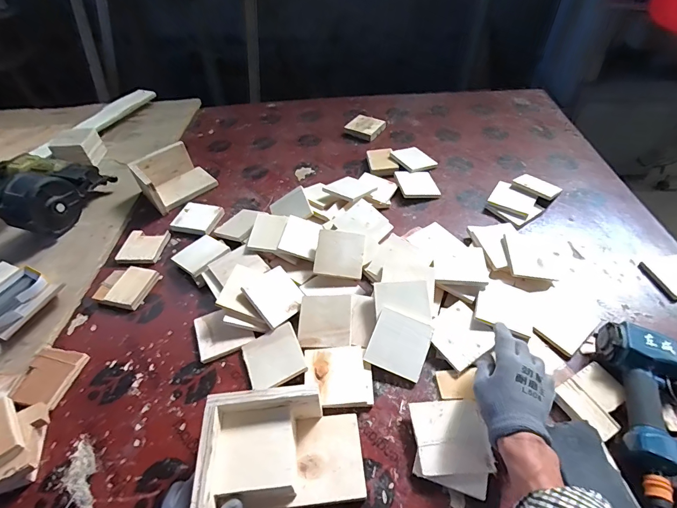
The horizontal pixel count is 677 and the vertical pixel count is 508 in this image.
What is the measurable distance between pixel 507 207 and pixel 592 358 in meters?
0.354

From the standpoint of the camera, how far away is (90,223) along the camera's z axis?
84.9cm

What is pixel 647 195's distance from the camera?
1713 millimetres

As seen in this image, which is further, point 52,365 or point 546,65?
point 546,65

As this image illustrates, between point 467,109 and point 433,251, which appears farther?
point 467,109

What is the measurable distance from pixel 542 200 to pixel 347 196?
16.74 inches

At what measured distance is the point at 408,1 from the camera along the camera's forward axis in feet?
5.991

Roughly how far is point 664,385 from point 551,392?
19.1cm

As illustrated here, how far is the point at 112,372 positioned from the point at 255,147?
65.3 centimetres

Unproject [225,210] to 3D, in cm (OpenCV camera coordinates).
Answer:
(-26.0, -10.0, 85.3)

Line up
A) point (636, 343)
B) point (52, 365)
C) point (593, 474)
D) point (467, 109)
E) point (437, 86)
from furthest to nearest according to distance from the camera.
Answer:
1. point (437, 86)
2. point (467, 109)
3. point (52, 365)
4. point (636, 343)
5. point (593, 474)

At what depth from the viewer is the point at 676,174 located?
5.479 feet

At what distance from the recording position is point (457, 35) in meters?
1.748

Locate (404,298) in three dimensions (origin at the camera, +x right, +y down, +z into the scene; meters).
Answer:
(0.109, 0.073, 0.616)

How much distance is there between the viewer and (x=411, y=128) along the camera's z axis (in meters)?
1.047

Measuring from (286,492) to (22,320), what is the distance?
1.812ft

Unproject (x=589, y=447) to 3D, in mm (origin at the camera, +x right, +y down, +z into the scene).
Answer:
(318, 245, 472)

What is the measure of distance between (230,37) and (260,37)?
203 millimetres

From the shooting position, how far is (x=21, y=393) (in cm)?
55.9

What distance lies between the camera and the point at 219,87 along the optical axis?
190.8 centimetres

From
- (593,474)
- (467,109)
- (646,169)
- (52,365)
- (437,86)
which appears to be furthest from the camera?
(437,86)

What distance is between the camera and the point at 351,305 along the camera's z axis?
629 mm

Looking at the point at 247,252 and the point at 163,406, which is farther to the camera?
the point at 247,252
